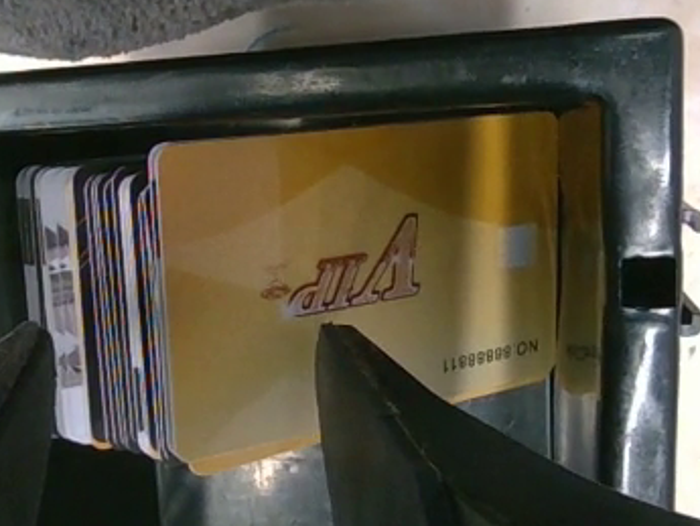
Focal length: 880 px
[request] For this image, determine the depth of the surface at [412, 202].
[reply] 14.4 cm
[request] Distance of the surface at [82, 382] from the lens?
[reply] 14.6 cm
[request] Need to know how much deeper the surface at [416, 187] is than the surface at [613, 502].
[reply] 6.3 cm
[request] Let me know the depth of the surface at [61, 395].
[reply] 15.0 cm
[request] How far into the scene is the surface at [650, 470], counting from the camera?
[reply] 15.4 cm
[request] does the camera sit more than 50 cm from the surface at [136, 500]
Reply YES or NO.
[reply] NO
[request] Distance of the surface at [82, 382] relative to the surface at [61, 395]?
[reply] 0.7 cm
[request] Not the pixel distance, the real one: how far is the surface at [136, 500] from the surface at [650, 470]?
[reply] 12.6 cm
